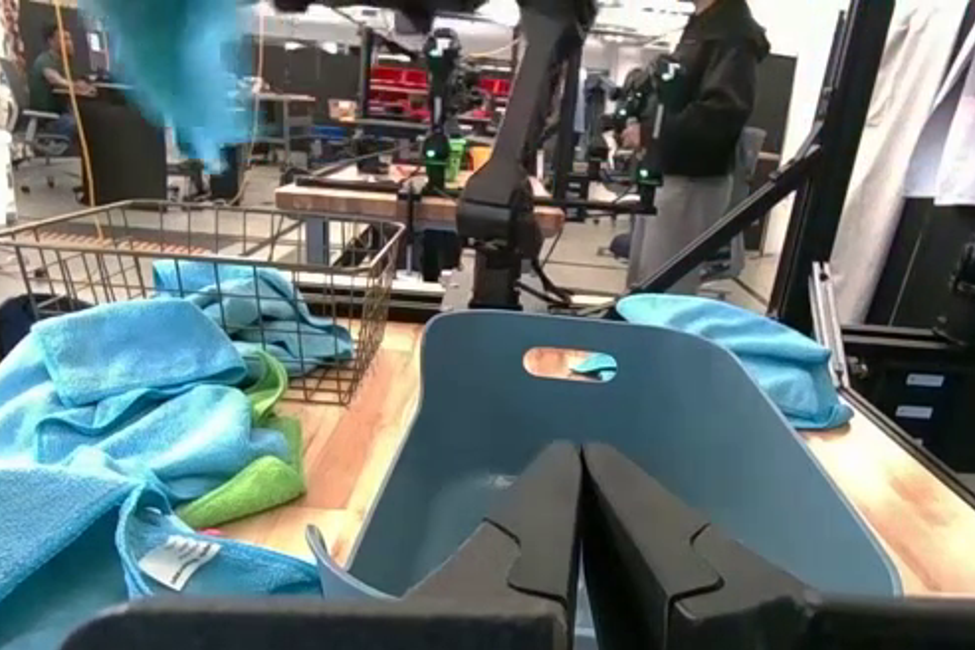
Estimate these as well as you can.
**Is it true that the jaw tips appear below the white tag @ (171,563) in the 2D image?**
No.

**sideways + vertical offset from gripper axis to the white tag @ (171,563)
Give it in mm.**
Move the gripper 163 millimetres to the left and 120 millimetres down.

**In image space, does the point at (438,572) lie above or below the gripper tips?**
The point at (438,572) appears below the gripper tips in the picture.

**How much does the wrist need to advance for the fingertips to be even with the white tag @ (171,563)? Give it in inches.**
The white tag @ (171,563) is 5.2 inches ahead.

